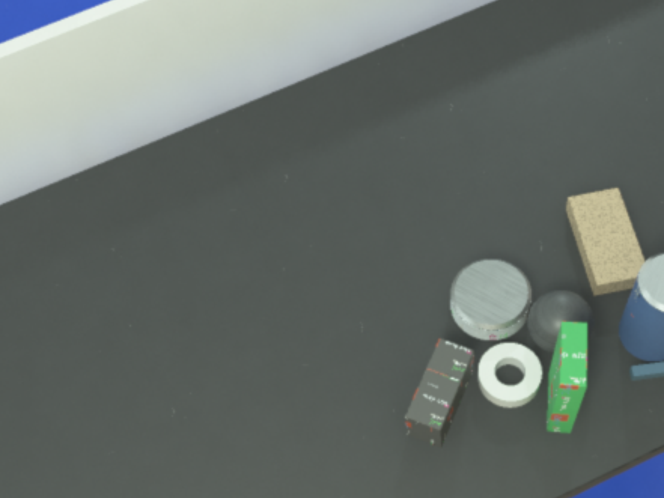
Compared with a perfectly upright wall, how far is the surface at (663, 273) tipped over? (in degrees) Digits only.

90

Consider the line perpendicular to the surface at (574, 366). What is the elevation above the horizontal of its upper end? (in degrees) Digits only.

90

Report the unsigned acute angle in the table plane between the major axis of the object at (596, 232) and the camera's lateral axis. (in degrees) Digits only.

81

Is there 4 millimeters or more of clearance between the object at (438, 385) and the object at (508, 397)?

Yes

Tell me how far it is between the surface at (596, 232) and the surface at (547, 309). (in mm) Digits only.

133

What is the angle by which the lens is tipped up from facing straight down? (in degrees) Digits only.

31

